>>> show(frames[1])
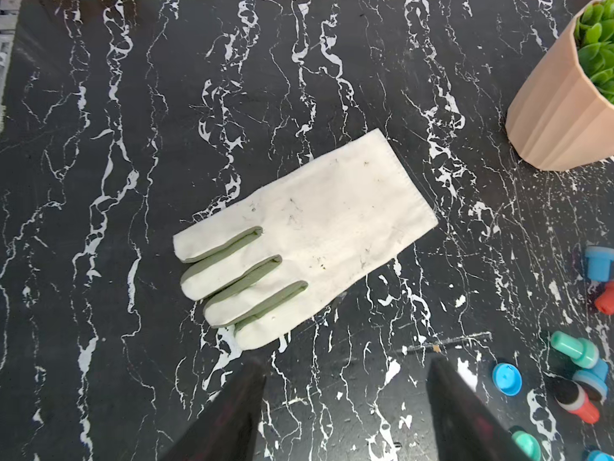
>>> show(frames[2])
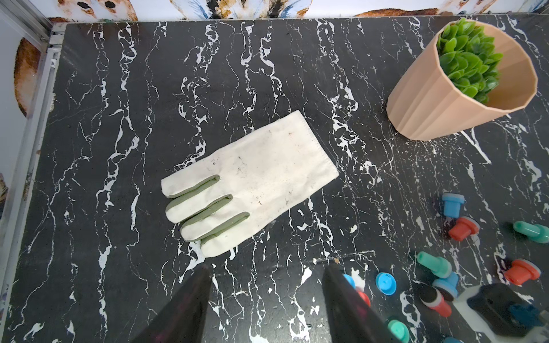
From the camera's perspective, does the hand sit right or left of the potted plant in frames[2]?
Left.
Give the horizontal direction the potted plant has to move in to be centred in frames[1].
Left.
